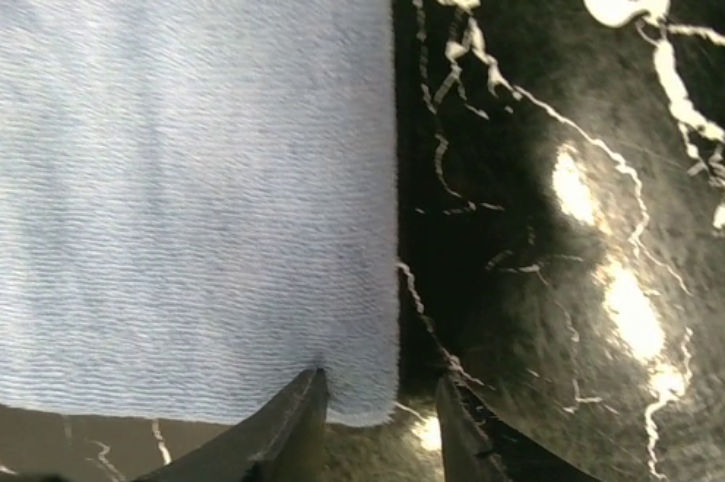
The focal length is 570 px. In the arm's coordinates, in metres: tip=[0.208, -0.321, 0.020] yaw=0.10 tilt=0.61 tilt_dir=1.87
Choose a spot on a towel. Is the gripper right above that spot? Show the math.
Towel: pixel (157, 145)
Where the gripper would land: (380, 393)
Error right in the picture ~ -0.052 m
Error up in the picture ~ 0.062 m
Picture right, in the arm's axes = (cos(yaw), sin(yaw)) = (cos(0.10), sin(0.10)) = (0.995, 0.100)
Picture up, in the arm's axes = (-sin(yaw), cos(yaw)) = (-0.100, 0.995)
Move = error right * picture right + error up * picture up = -0.052 * (0.995, 0.100) + 0.062 * (-0.100, 0.995) = (-0.058, 0.056) m
New position = tip + move = (0.208, -0.321) + (-0.058, 0.056) = (0.150, -0.265) m
Length of the move = sqrt((-0.058)**2 + 0.056**2) = 0.081 m
Lined up (within 0.02 m)? 0.081 >= 0.02, so no
